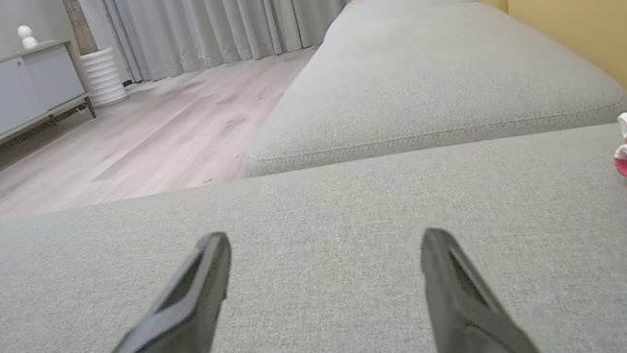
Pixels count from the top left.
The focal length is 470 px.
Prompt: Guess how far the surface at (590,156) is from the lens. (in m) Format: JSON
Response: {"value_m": 0.370}

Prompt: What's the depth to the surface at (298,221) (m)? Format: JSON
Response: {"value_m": 0.364}

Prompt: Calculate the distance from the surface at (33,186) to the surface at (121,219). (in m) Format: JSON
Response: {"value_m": 1.829}

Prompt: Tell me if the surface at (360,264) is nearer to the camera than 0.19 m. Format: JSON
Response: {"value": false}

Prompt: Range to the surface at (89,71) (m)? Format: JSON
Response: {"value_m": 3.189}

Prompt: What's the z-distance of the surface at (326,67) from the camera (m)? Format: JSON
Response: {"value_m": 1.003}

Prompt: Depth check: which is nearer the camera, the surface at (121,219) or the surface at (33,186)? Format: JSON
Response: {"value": "surface at (121,219)"}

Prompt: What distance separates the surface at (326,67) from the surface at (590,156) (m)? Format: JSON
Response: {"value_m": 0.694}

